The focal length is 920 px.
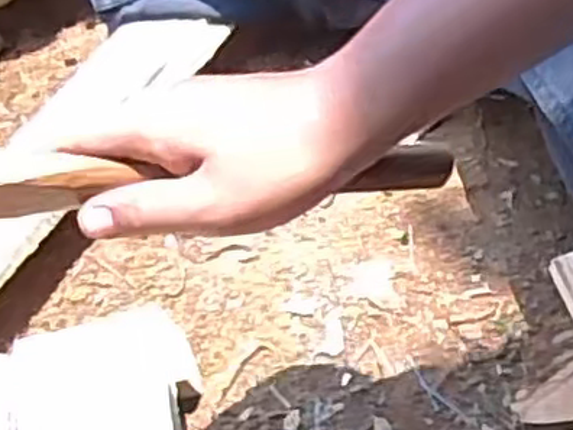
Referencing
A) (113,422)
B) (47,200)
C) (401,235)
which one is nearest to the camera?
(47,200)

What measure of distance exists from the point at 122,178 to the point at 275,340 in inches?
8.68

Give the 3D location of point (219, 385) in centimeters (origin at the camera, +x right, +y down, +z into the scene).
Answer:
(-4.2, 10.7, 57.1)

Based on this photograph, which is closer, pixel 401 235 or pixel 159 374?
pixel 159 374

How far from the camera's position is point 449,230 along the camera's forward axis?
1.971ft

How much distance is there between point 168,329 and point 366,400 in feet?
0.423

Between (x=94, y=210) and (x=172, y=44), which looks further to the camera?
(x=172, y=44)

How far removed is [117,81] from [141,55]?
0.025 meters

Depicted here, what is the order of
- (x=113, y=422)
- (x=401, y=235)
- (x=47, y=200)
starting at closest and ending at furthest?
(x=47, y=200) → (x=113, y=422) → (x=401, y=235)

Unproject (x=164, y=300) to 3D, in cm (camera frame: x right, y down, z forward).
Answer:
(-8.2, 5.7, 61.3)

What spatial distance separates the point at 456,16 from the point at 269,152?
87 mm

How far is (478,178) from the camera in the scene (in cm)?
61.3

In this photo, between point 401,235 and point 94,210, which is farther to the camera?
point 401,235

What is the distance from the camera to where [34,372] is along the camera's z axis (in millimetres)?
551

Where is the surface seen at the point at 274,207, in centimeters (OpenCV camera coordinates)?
(-0.5, -0.3, 36.8)

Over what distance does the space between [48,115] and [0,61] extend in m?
0.117

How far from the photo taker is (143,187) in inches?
15.24

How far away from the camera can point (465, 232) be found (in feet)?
1.965

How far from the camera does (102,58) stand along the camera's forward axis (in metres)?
0.696

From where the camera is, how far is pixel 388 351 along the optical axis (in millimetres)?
568

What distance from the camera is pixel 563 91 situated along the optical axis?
0.456m

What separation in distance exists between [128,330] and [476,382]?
0.215 metres

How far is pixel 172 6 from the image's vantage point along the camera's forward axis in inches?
26.36
